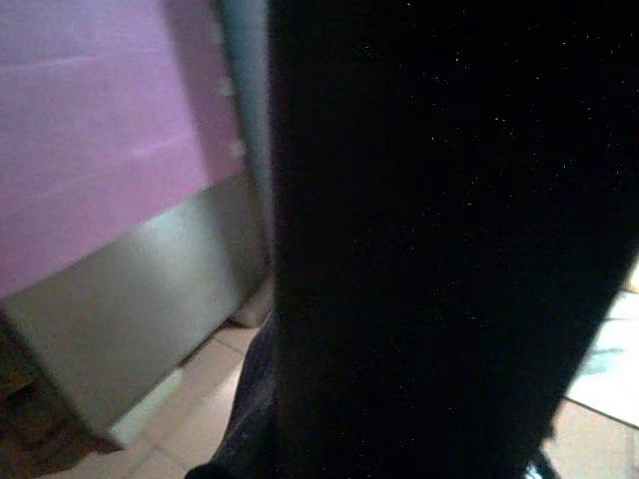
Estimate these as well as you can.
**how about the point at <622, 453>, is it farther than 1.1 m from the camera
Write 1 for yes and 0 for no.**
0

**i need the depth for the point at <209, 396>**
About 0.889 m.

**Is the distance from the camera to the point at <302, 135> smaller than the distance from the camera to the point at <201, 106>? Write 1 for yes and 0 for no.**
1

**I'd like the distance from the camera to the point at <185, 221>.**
About 0.834 m.

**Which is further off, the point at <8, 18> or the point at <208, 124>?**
The point at <208, 124>.

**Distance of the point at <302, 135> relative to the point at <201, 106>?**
About 0.824 m.

